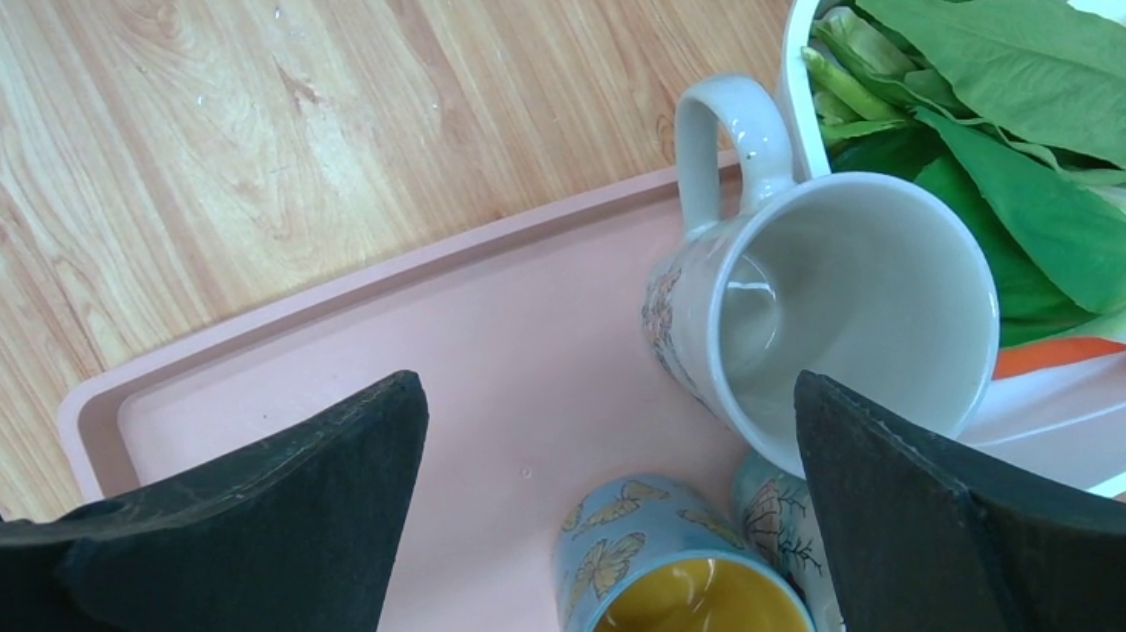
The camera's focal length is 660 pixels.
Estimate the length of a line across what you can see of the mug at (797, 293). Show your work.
True size ≈ 13.1 cm
Opposite edges: (683, 220), (975, 407)
Size in pixels = √((975 − 683)² + (407 − 220)²) = 347 px
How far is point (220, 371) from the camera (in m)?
0.293
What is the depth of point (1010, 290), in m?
0.276
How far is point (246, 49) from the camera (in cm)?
30.7
